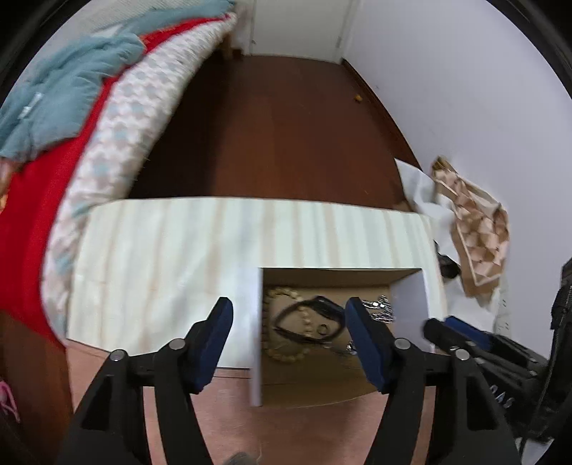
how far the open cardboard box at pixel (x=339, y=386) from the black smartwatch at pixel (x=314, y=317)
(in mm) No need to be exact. Somewhere around 87 mm.
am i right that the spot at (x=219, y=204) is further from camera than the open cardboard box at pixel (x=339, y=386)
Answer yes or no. Yes
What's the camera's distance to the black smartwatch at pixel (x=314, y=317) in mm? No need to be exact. Depth: 242 mm.
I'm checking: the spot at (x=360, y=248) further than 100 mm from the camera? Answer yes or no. Yes
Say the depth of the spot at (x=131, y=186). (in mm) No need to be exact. Looks like 339 mm.
